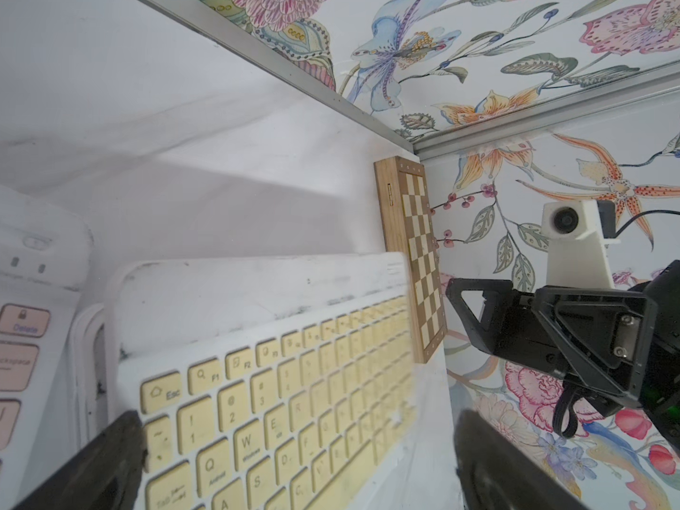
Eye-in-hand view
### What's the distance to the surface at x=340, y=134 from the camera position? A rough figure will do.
The camera is 13 inches from the surface at x=340, y=134.

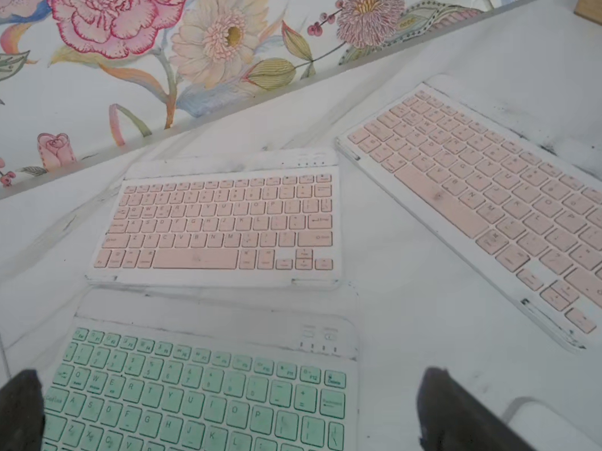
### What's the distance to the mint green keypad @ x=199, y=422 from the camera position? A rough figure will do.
The camera is 11 inches from the mint green keypad @ x=199, y=422.

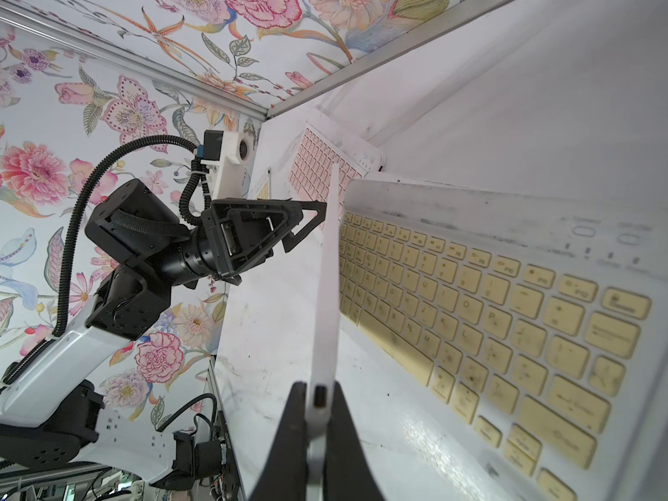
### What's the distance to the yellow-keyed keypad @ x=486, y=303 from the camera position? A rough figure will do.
The camera is 7 inches from the yellow-keyed keypad @ x=486, y=303.

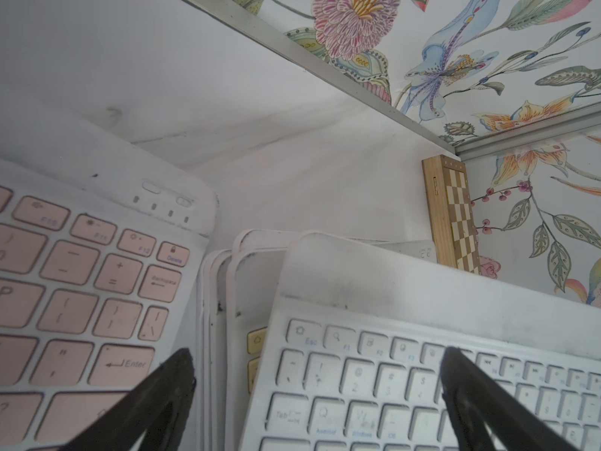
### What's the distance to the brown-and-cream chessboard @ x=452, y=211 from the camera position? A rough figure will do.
The camera is 14 inches from the brown-and-cream chessboard @ x=452, y=211.

